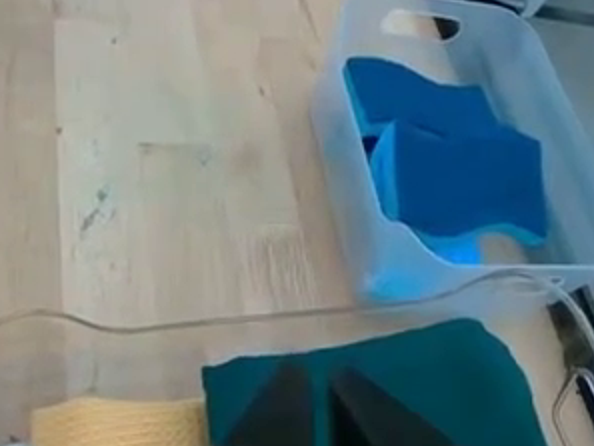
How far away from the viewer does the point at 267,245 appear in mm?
381

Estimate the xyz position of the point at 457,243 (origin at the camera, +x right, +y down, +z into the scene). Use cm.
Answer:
(9.3, 1.2, 38.5)

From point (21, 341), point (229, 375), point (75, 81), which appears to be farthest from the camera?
point (75, 81)

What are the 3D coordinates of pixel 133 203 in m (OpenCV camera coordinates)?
(-0.094, -0.011, 0.366)

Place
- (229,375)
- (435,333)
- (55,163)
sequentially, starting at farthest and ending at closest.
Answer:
1. (55,163)
2. (435,333)
3. (229,375)

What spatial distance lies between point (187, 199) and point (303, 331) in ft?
0.338

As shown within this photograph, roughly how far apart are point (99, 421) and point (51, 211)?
16.2 centimetres

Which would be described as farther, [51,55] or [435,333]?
[51,55]

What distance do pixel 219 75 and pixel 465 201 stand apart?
184 millimetres

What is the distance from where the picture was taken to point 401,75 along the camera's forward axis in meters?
0.442

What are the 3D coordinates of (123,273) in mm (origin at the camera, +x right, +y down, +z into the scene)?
(-93, 27, 340)

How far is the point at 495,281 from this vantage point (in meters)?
0.334

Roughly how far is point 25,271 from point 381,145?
21.1 centimetres

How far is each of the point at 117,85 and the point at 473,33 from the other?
239mm

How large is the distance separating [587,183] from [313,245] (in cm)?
16.1

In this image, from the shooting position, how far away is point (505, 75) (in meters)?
0.455

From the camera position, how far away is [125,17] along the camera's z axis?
446 millimetres

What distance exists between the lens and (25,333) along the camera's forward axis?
305mm

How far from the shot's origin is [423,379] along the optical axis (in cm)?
24.4

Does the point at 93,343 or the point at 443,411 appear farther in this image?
the point at 93,343

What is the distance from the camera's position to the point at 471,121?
1.431 ft

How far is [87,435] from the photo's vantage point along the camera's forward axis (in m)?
0.214

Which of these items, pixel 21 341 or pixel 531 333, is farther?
pixel 531 333
